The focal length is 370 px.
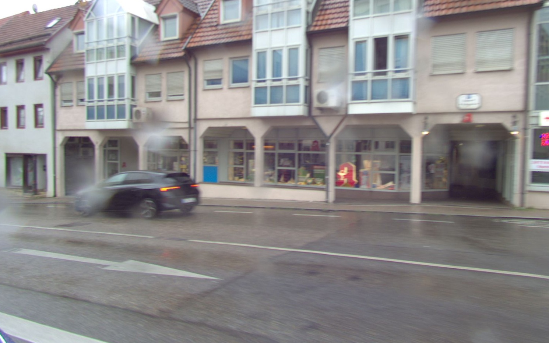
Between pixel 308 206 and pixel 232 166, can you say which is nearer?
pixel 308 206

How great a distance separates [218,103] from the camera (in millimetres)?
16402

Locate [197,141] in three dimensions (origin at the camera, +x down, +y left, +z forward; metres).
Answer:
(-1.37, 3.54, 17.13)

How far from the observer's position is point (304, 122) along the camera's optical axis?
14.6m

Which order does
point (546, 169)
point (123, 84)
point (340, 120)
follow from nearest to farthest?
point (546, 169), point (340, 120), point (123, 84)

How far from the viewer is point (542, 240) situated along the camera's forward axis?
11.0 m

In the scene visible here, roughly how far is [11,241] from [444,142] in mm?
16991

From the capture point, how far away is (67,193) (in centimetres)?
2302

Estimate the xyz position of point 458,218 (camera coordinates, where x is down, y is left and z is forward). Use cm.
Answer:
(125, -502, 976)

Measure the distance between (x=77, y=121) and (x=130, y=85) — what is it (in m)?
4.78

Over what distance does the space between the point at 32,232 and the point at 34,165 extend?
16481 mm

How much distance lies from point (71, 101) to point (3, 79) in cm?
721

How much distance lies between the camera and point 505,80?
11.2 metres

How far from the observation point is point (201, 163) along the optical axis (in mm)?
17346

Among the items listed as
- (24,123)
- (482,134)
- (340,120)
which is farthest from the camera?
(24,123)

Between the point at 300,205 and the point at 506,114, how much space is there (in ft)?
24.7

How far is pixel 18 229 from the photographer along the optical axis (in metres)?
9.73

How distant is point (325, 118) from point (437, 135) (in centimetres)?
533

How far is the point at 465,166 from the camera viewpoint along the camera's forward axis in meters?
25.5

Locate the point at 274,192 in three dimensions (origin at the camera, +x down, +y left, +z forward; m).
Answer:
(0.86, 0.00, 15.40)

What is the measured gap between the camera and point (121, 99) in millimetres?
18317

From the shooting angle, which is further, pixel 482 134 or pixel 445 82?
pixel 482 134

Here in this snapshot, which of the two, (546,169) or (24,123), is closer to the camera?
(546,169)
